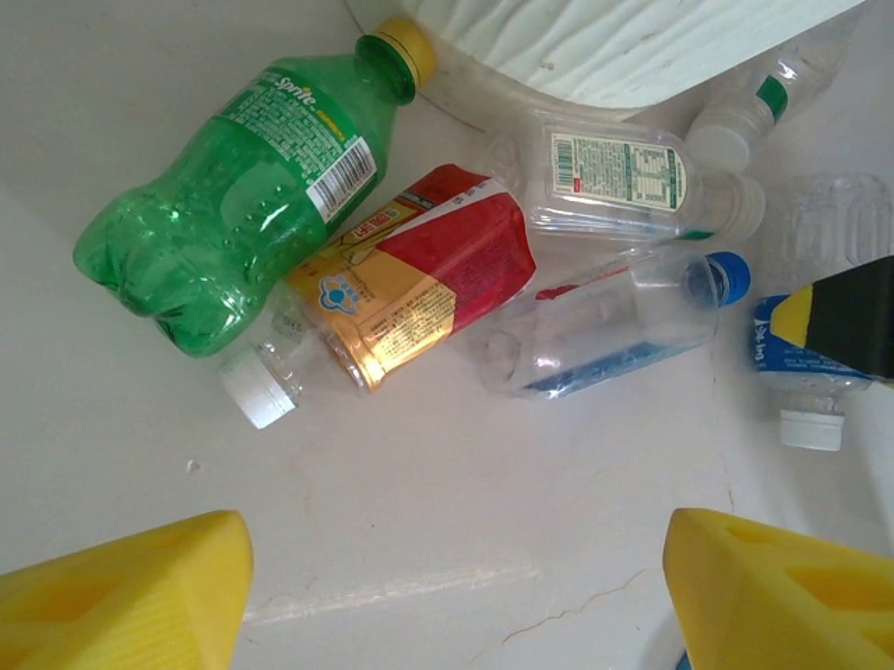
If the only one of the blue cap near x=731, y=272 and the green bottle near x=193, y=247 left unmoved is the one nearest the lens, is the green bottle near x=193, y=247 left unmoved? yes
If a cover slid in from the right edge of the image, would the green bottle near x=193, y=247 be hidden after or before the blue cap near x=731, y=272? after
Suppose a radar at the camera lens pinged once. Would the echo off the blue cap near x=731, y=272 arrive after the echo off the green bottle near x=193, y=247? yes
To crop the green bottle near x=193, y=247 out of this picture while leaving the blue cap near x=731, y=272 in, which edge, left or right, should the crop come from? left
